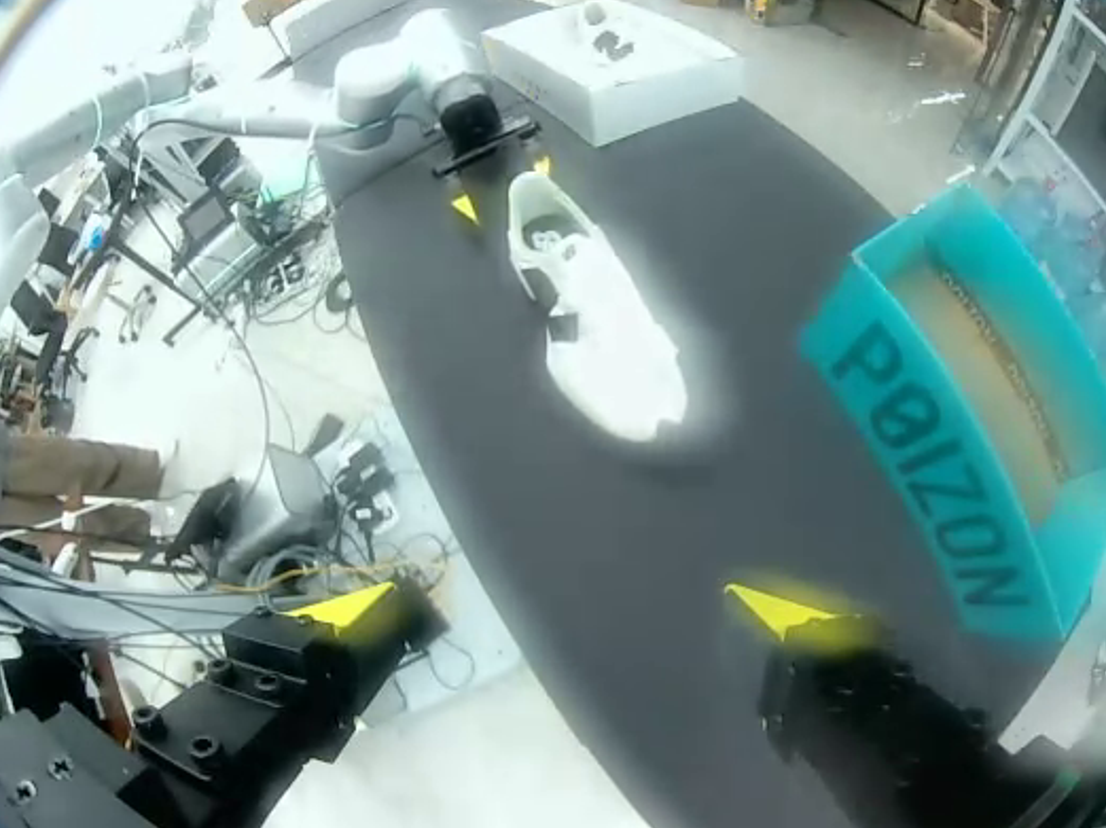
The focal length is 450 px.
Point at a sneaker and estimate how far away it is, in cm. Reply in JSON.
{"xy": [611, 356], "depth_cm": 37.5}
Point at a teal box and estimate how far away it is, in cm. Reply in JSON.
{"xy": [935, 416], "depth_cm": 27.6}
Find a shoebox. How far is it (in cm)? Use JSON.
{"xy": [611, 66], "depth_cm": 51.8}
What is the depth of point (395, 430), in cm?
117.8
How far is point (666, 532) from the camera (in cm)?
39.8
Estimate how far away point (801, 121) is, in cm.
49.9
